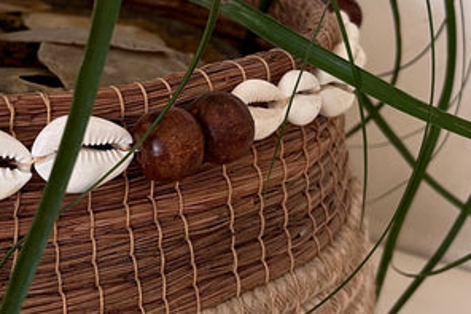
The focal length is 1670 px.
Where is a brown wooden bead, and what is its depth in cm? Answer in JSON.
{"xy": [169, 145], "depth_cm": 32.2}
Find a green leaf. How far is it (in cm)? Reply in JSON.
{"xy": [31, 244], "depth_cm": 26.8}
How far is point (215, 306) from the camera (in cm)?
34.9
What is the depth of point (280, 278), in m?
0.364
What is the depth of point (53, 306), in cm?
32.7
